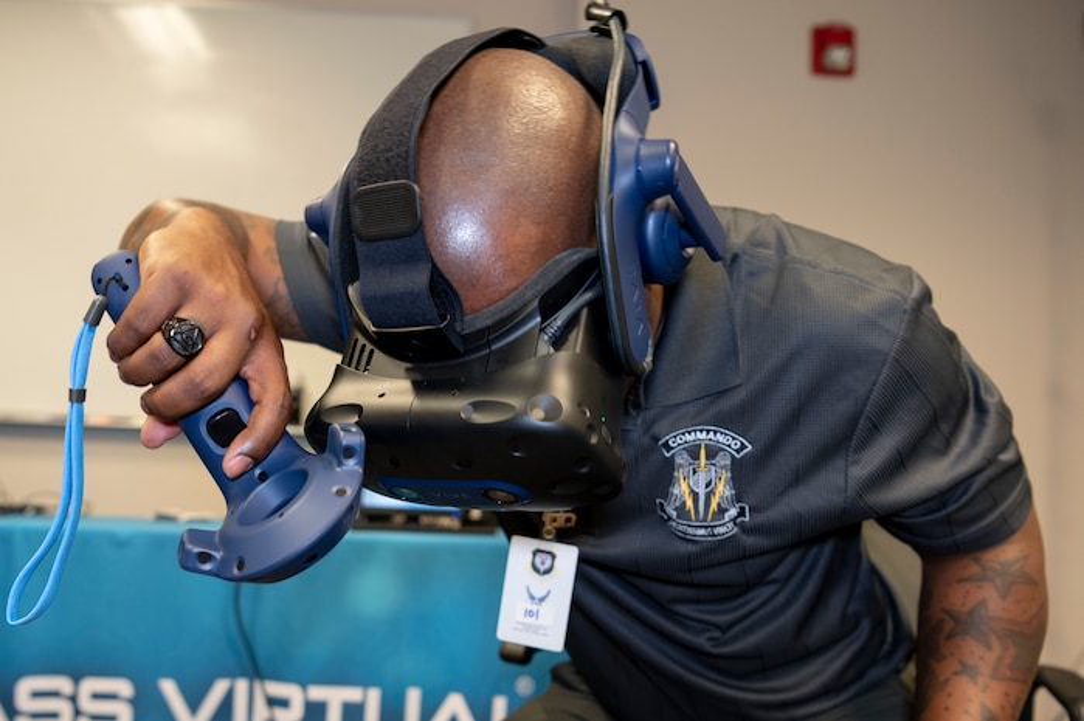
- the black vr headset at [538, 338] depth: 71 centimetres.
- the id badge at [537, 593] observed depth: 104 centimetres.
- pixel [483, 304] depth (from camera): 72 centimetres.
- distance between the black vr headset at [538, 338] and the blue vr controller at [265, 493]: 18 centimetres.
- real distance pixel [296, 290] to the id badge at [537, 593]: 31 centimetres.
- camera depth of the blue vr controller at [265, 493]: 73 centimetres.
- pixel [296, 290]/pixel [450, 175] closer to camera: Pixel [450, 175].
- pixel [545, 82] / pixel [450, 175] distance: 10 centimetres.
